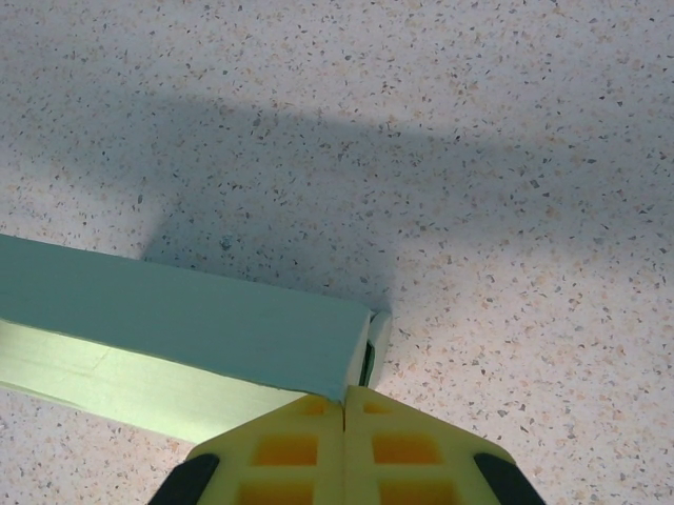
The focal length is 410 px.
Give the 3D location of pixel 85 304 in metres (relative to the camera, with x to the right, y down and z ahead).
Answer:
(-0.070, 0.013, 0.113)

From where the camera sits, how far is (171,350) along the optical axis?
0.324 feet

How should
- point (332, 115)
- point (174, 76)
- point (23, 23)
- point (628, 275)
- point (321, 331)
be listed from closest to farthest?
point (321, 331) → point (628, 275) → point (332, 115) → point (174, 76) → point (23, 23)

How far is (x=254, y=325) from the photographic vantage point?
0.107m

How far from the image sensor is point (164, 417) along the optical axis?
11.9 cm

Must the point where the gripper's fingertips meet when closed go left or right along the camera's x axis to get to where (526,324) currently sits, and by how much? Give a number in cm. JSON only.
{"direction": "right", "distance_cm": 9.0}

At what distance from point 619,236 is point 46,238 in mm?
327

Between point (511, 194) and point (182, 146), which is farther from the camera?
point (182, 146)

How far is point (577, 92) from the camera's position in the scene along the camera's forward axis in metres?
0.204

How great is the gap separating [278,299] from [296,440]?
52 mm

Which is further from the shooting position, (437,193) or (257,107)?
(257,107)

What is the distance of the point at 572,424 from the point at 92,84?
33.7cm

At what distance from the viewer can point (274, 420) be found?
0.075m

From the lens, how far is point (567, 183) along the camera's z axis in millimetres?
201

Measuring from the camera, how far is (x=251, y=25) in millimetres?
244

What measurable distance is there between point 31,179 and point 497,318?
0.298 m

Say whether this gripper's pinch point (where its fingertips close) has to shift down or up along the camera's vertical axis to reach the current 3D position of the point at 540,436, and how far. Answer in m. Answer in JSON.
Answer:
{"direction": "down", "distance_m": 0.051}

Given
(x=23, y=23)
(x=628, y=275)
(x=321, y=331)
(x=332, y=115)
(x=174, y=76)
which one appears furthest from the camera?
(x=23, y=23)

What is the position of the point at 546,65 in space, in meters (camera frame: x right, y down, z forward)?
(0.106, -0.097, 0.208)

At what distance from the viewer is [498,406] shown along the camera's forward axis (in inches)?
7.83

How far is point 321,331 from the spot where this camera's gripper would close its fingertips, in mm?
21

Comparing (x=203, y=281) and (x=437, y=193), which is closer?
(x=203, y=281)

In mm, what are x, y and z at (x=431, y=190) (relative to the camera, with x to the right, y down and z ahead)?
(48, -34, 214)

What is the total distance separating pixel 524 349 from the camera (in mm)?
199

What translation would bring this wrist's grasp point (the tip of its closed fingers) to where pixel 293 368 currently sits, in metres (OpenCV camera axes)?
(-0.012, -0.009, 0.000)

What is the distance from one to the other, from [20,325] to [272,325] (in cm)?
7.4

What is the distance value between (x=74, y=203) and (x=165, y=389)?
0.653 ft
